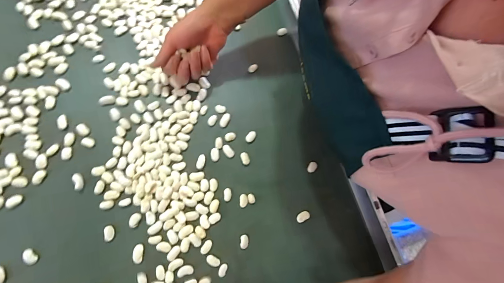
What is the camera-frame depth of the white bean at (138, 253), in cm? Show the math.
Edge pixels: (139, 243), (137, 264)
True size parallel to the image plane ~ 3.0 cm
Size in pixels = sqrt((139 - 137)**2 + (264 - 243)**2) = 21 px
Focal length ~ 260 px
Depth = focal length * true size / size in pixels = 260 * 3.0 / 21 = 37.1 cm
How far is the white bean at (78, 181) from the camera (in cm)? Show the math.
Edge pixels: (78, 173), (78, 191)
True size parallel to the image plane ~ 2.7 cm
Size in pixels = 191 - 173 = 18 px
Depth = focal length * true size / size in pixels = 260 * 2.7 / 18 = 39.0 cm
